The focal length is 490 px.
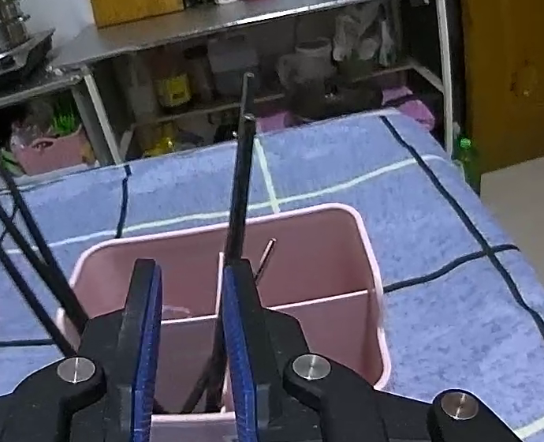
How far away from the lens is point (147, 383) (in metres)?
0.084

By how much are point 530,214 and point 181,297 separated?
1.422 meters

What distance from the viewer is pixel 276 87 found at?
5.128 ft

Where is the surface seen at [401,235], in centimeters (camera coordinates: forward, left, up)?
(41.9, -11.5, -1.5)

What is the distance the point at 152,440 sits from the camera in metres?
0.207

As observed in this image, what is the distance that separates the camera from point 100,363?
0.270ft

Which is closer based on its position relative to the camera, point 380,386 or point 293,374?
point 293,374

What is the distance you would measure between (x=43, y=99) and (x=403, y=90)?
1123 mm

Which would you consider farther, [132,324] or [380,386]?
[380,386]

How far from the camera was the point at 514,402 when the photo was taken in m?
0.266

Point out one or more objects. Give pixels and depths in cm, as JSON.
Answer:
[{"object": "blue checked tablecloth", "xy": [467, 225], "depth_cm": 40.4}]

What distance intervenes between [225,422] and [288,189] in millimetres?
346

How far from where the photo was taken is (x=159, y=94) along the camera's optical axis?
5.029ft

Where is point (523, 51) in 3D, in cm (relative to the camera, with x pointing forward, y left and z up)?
(137.7, -85.3, 51.2)

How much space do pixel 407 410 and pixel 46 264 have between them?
0.179 metres

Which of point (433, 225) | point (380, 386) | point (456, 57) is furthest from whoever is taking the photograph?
point (456, 57)

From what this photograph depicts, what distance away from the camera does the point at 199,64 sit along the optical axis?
4.981ft

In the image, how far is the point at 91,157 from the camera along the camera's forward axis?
1301 millimetres
